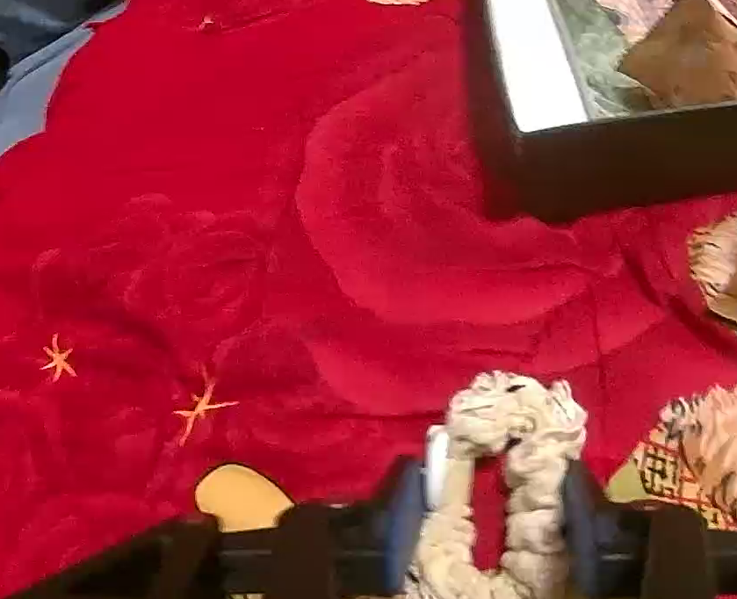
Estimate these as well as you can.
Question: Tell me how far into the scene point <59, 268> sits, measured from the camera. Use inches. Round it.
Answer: Roughly 10 inches.

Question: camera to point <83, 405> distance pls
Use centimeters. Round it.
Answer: About 23 centimeters.

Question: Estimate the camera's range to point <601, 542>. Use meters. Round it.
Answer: Its depth is about 0.10 meters.

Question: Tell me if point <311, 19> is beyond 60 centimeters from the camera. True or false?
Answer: false

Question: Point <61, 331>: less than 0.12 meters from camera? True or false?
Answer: false

